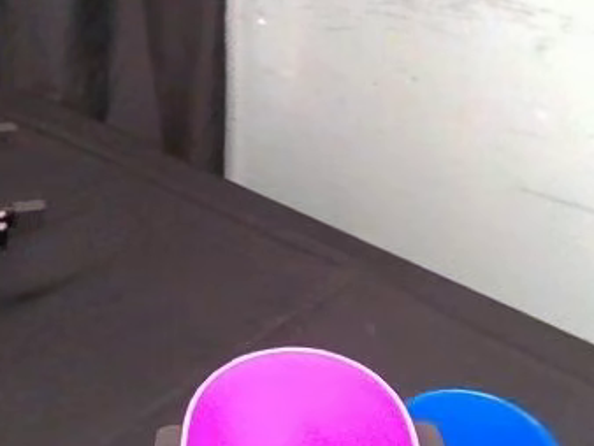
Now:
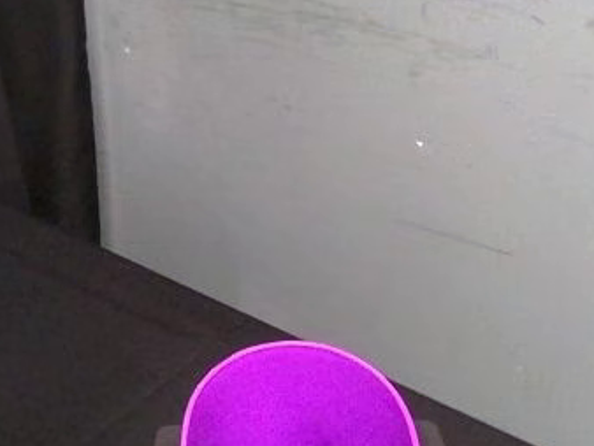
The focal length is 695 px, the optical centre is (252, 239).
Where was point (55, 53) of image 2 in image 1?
[198, 23]
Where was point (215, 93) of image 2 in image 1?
[345, 63]
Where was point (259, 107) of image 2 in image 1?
[386, 77]
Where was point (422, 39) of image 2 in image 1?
[553, 15]
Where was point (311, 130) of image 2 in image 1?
[436, 100]
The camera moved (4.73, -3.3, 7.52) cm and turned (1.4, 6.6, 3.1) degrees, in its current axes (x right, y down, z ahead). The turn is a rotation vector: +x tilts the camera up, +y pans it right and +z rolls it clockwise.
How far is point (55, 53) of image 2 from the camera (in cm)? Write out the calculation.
Match in image 1: (198, 23)
Lens distortion: small
Corrected for the turn = (198, 23) rotated by (-1.4, -6.6, -3.1) degrees = (106, 43)
Parallax in x = 106 - 55 = 51 px
Pixels from centre = 106 - 252 = -146 px
Depth = (focal length * move right - pixels from centre * move ahead) / parallax = (695 * 4.73 - (-146) * 7.52) / 51 = (3287.35 - (-1097.92)) / 51 = 4385.27 / 51 = 86.0 cm
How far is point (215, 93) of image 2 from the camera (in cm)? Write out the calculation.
Match in image 1: (345, 63)
Lens distortion: small
Corrected for the turn = (345, 63) rotated by (-1.4, -6.6, -3.1) degrees = (255, 80)
Parallax in x = 255 - 215 = 40 px
Pixels from centre = 255 - 252 = 3 px
Depth = (focal length * move right - pixels from centre * move ahead) / parallax = (695 * 4.73 - 3 * 7.52) / 40 = (3287.35 - 22.56) / 40 = 3264.79 / 40 = 81.6 cm
